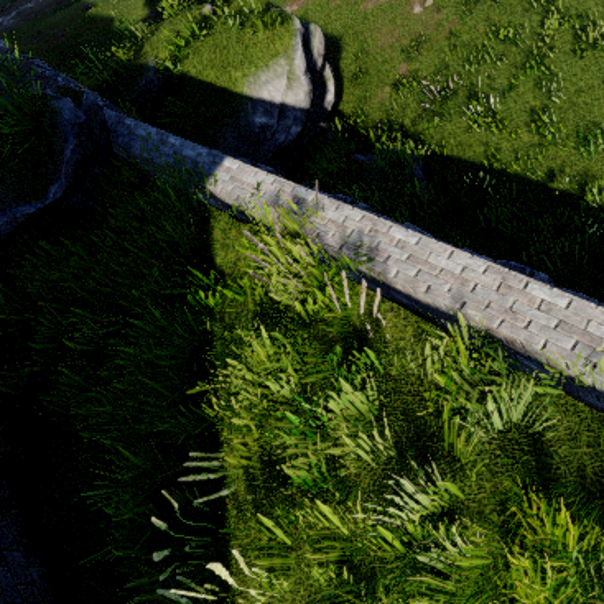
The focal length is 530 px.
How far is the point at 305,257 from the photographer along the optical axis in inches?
209

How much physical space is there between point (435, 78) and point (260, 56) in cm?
442

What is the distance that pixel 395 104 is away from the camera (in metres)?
13.0

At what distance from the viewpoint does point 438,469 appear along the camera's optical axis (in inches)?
152

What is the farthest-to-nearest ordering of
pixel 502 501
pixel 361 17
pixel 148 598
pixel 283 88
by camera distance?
pixel 361 17 → pixel 283 88 → pixel 148 598 → pixel 502 501

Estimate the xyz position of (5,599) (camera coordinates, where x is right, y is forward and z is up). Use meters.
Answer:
(-2.32, 4.61, -2.35)

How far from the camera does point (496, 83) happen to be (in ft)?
37.7

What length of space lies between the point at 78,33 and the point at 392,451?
2509 centimetres

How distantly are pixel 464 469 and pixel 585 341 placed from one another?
4.21ft

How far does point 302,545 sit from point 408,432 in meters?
1.19

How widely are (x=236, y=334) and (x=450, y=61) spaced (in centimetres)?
1044

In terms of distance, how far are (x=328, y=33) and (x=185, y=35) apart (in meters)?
5.94

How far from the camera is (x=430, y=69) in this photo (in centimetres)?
1284

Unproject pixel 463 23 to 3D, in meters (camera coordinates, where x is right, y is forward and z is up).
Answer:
(4.20, 12.92, 7.22)

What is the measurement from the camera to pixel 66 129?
7204 millimetres

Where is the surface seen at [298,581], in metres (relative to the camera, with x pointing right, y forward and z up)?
(0.00, 4.06, -2.07)

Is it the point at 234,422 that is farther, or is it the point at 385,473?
the point at 234,422

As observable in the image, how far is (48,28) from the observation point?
83.3ft

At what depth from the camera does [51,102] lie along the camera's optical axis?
7410mm

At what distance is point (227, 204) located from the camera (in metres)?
7.30

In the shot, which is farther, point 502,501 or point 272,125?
point 272,125

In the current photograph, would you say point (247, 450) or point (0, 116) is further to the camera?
point (0, 116)

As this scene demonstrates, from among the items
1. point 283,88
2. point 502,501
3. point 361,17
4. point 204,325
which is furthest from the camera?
point 361,17
